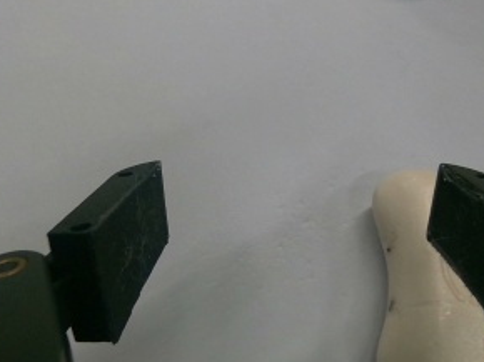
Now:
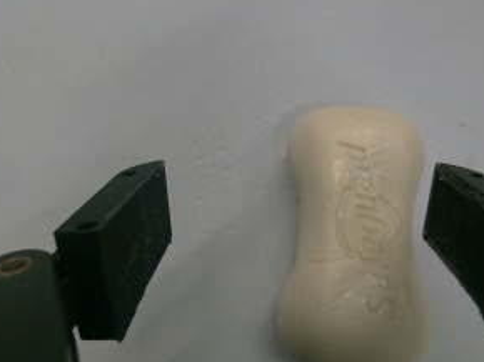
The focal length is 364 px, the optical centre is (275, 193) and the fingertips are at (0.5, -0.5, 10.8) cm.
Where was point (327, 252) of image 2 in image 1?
[437, 295]
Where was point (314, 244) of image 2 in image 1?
[420, 288]
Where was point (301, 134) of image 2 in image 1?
[390, 187]
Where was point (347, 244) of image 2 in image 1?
[455, 288]
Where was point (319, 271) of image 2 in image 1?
[431, 312]
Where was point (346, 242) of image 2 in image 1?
[454, 286]
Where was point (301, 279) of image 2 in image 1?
[408, 322]
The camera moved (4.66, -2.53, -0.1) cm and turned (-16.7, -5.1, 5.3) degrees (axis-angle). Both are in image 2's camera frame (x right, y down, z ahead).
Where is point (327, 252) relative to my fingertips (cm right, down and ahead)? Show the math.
In image 1: (437, 295)
Lens distortion: small
Without the rotation = (437, 295) rotated by (16.7, 5.1, -5.3) degrees = (476, 172)
Disparity in x = 476 − 327 = 149 px
Pixels from centre = 476 − 275 = 201 px
Depth = (focal length × move right − pixels from centre × move ahead) ÷ disparity = (364 × 4.66 − 201 × (-0.1)) ÷ 149 = (1696.24 − (-20.1)) ÷ 149 = 1716.34 ÷ 149 = 11.5 cm
Right of the camera = (x − centre x) × depth ÷ focal length = (327 − 275) × 11.5 ÷ 364 = 1.6 cm
Down from the camera = (y − centre y) × depth ÷ focal length = (252 − 193) × 11.5 ÷ 364 = 1.9 cm
From the fingertips = (right, down, depth) − fingertips = (1.6, 1.9, 11.5) − (0.5, -0.5, 10.8) = (1.1, 2.4, 0.7) cm
Between the fingers? no
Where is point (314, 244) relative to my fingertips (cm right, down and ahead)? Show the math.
In image 1: (420, 288)
Lens distortion: small
Without the rotation = (420, 288) rotated by (16.7, 5.1, -5.3) degrees = (458, 166)
Disparity in x = 458 − 314 = 144 px
Pixels from centre = 458 − 275 = 183 px
Depth = (focal length × move right − pixels from centre × move ahead) ÷ disparity = (364 × 4.66 − 183 × (-0.1)) ÷ 144 = (1696.24 − (-18.3)) ÷ 144 = 1714.54 ÷ 144 = 11.9 cm
Right of the camera = (x − centre x) × depth ÷ focal length = (314 − 275) × 11.9 ÷ 364 = 1.3 cm
Down from the camera = (y − centre y) × depth ÷ focal length = (244 − 193) × 11.9 ÷ 364 = 1.7 cm
From the fingertips = (right, down, depth) − fingertips = (1.3, 1.7, 11.9) − (0.5, -0.5, 10.8) = (0.8, 2.2, 1.1) cm
Between the fingers? no
